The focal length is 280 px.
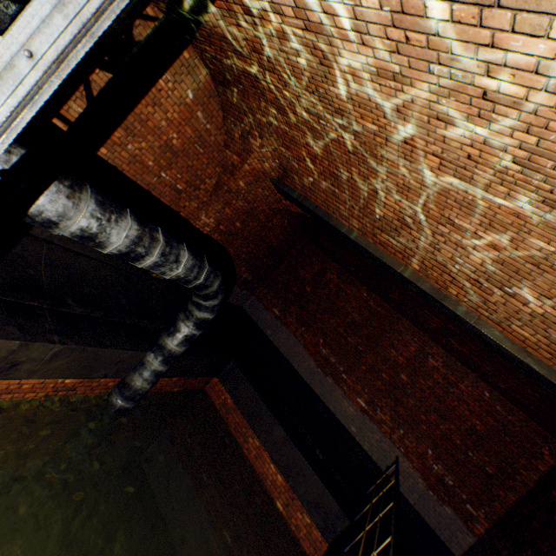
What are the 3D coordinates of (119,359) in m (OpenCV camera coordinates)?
(-2.89, 1.48, 5.07)

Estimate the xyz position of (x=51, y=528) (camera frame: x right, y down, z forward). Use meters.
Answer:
(-5.01, 5.55, 6.16)

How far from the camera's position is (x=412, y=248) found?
4.16 meters

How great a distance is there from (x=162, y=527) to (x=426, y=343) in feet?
29.4

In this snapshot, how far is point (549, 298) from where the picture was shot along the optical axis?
2.88m

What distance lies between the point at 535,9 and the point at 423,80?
2.75 feet

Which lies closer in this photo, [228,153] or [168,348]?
[168,348]

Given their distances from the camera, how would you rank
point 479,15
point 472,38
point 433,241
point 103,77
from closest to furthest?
point 479,15
point 472,38
point 433,241
point 103,77

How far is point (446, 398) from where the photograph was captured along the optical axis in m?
7.85

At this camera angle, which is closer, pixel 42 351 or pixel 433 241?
pixel 433 241

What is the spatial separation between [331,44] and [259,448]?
8.11 metres

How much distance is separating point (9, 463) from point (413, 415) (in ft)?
30.4

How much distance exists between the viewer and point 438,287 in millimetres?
4297

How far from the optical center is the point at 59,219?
270 cm

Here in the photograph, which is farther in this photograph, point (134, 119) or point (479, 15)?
point (134, 119)

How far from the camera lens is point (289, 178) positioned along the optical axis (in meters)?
5.82

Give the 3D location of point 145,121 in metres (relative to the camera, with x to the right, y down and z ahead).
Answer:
(-2.41, -2.85, 5.05)

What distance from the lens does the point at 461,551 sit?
681 cm

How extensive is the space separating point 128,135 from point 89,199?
2895 millimetres

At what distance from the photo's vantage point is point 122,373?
17.6ft

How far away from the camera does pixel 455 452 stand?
24.3 feet

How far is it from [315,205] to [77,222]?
4.11m

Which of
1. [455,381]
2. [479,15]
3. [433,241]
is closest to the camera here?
[479,15]
